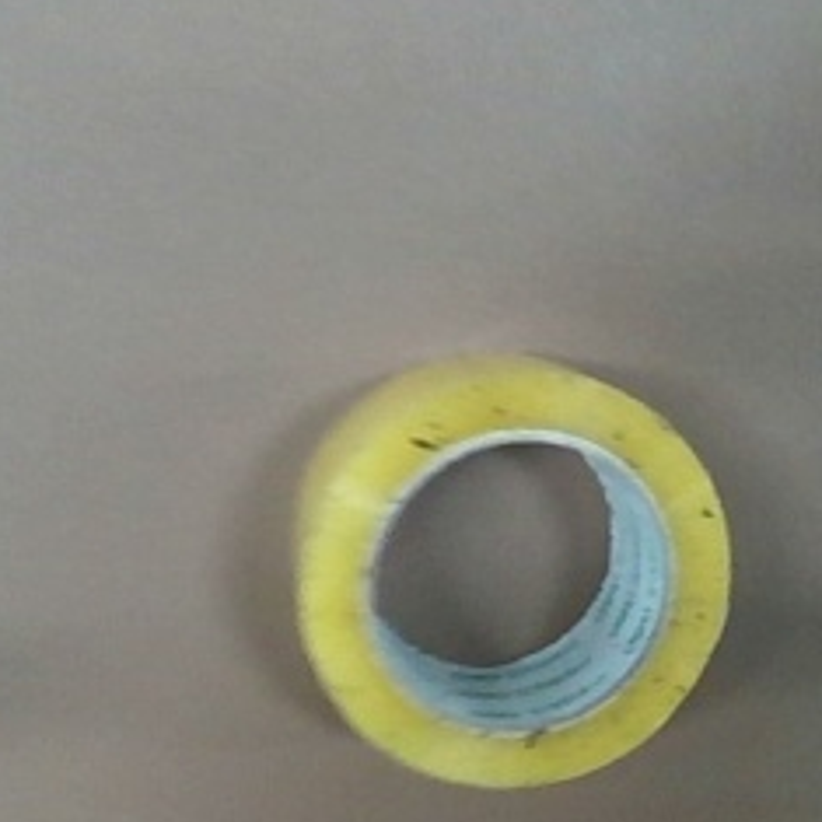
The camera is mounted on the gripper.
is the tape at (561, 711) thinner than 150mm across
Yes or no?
Yes.

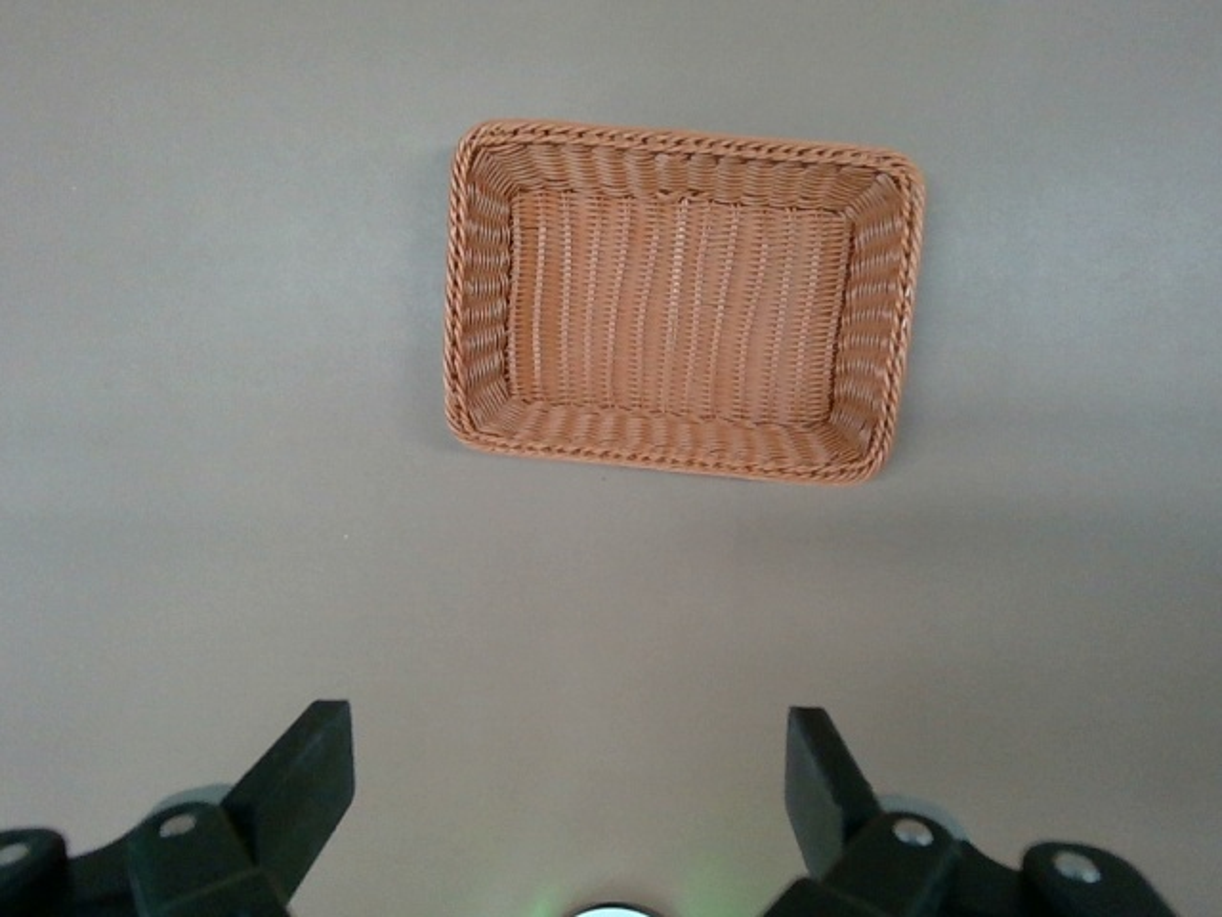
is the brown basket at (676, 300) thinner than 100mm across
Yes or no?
No.

